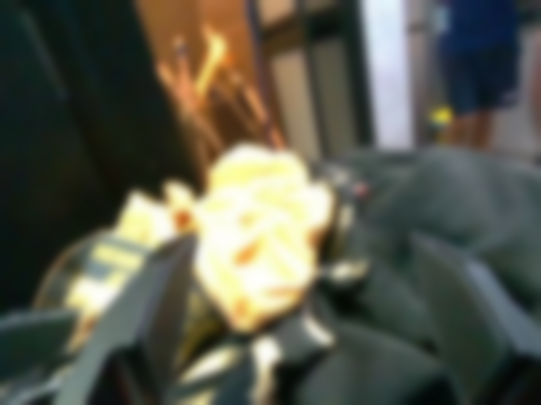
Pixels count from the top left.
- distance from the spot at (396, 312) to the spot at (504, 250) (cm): 4.9
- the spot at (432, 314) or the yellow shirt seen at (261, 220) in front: spot at (432, 314)
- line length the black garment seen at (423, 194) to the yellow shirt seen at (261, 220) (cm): 7.4
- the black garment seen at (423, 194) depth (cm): 15.1
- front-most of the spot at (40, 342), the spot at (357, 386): spot at (357, 386)
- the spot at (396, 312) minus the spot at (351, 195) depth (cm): -5.7
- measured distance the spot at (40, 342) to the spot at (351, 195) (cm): 15.2
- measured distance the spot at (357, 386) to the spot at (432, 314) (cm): 3.0
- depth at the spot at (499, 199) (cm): 13.8
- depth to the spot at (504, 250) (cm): 12.7
